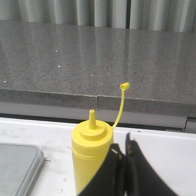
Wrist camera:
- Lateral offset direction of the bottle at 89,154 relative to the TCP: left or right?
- Left
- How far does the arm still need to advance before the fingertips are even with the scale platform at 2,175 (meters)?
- 0.239 m
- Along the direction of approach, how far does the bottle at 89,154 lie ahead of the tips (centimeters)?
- 17.0 cm
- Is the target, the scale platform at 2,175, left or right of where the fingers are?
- Left
